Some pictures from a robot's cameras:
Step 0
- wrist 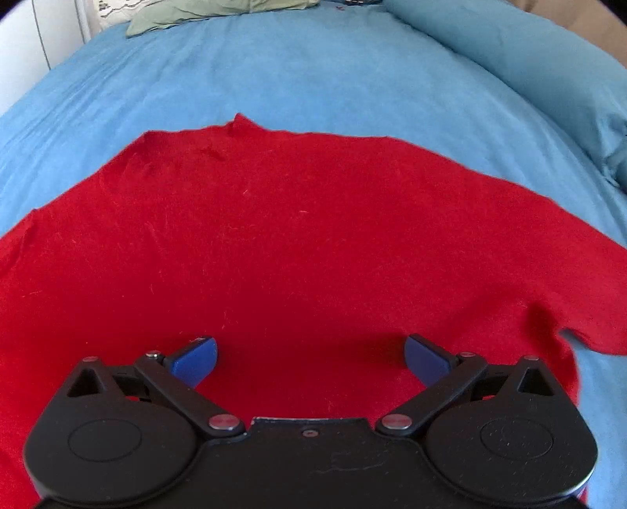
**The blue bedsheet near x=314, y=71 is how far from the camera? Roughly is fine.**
28 cm

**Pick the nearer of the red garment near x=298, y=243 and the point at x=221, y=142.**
the red garment near x=298, y=243

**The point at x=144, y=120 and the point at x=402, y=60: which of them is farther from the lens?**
the point at x=402, y=60

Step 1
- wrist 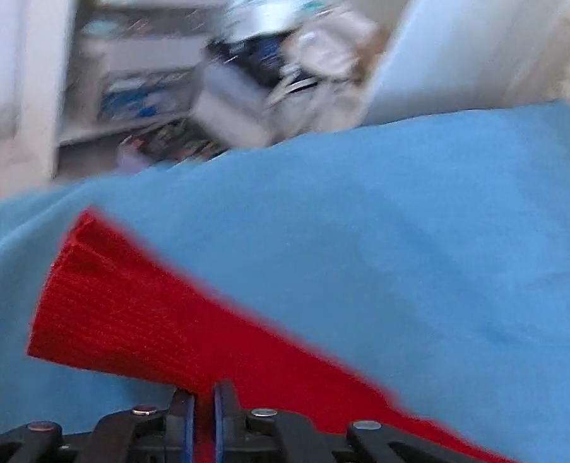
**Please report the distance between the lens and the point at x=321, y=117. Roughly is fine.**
77 cm

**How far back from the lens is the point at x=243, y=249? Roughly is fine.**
24 cm

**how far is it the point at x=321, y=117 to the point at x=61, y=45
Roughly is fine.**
42 cm

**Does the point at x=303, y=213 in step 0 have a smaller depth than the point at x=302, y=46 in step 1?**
yes

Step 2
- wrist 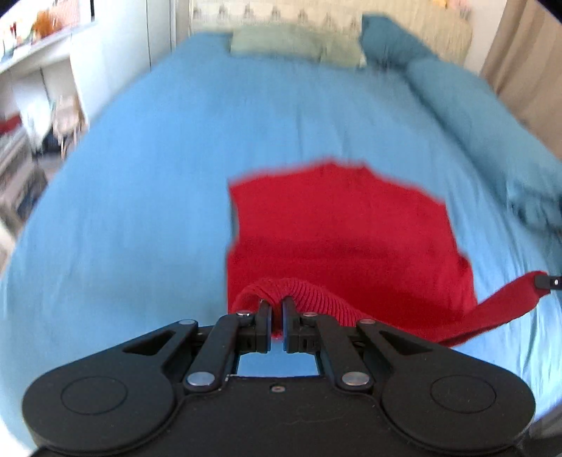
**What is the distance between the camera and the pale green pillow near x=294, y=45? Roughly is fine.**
84 cm

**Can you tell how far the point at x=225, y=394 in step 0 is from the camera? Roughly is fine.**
12 cm

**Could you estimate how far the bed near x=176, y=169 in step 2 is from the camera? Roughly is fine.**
42 cm

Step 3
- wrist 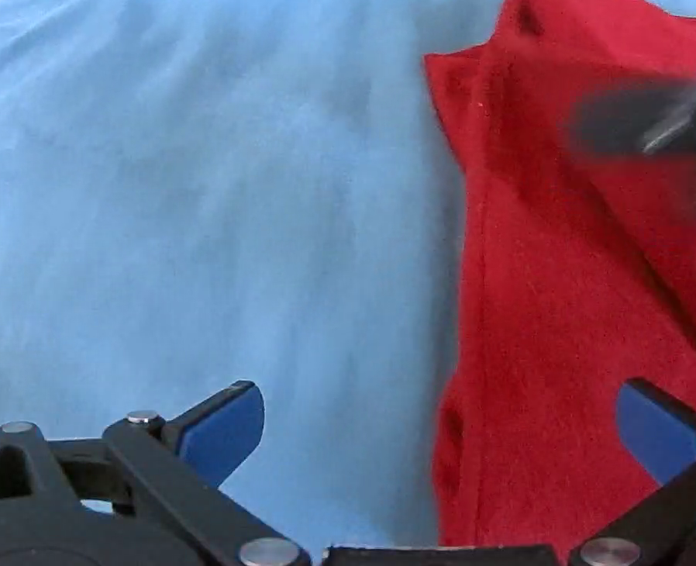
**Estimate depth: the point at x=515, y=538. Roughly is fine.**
14 cm

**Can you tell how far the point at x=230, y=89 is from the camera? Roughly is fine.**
22 cm

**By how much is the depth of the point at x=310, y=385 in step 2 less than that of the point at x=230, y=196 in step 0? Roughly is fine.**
10 cm

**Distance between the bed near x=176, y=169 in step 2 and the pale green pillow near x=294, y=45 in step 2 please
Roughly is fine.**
84 cm

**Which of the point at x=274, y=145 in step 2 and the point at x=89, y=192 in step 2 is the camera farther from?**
the point at x=274, y=145 in step 2

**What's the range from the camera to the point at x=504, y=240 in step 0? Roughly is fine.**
15 cm

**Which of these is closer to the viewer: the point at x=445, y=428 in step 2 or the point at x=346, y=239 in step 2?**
the point at x=445, y=428 in step 2

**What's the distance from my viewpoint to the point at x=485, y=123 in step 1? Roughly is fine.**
55 cm

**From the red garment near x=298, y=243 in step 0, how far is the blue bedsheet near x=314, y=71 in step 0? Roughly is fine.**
25 cm

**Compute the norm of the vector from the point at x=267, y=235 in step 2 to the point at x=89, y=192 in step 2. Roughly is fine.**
33 cm

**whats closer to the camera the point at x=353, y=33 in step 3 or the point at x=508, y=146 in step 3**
the point at x=508, y=146 in step 3

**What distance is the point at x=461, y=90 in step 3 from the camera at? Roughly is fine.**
21 cm

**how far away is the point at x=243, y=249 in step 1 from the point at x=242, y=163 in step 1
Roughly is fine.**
8 cm

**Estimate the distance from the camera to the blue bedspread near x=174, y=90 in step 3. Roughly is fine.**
22 cm

